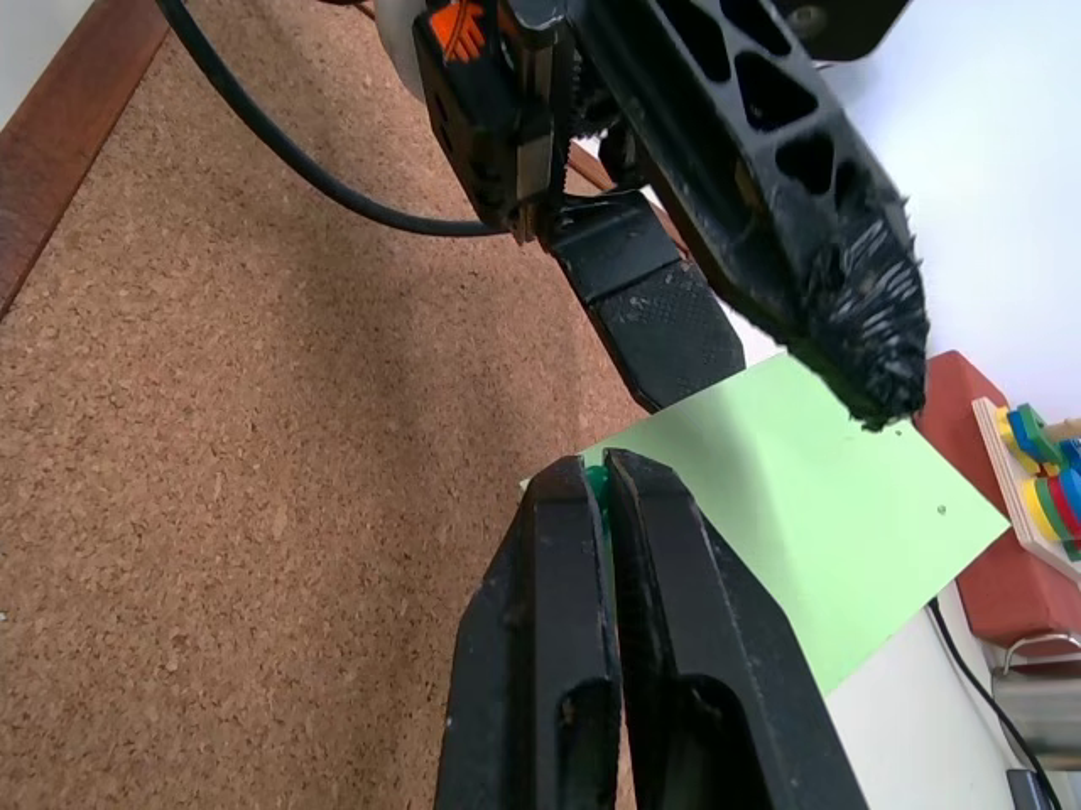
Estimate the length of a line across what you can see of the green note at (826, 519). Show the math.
Physical span ~ 5.5 cm
Endpoints: (697, 393), (919, 610)
Span in pixels = sqrt((919 - 697)**2 + (610 - 393)**2) = 310 px
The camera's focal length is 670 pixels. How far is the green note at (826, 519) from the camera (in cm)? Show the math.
Depth = focal length * physical span / span in pixels = 670 * 5.5 / 310 = 11.9 cm
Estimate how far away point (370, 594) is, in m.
0.174
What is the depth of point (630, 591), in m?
0.073
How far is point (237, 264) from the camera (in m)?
0.185
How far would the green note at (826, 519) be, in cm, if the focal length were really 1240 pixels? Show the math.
Depth = focal length * physical span / span in pixels = 1240 * 5.5 / 310 = 22.0 cm
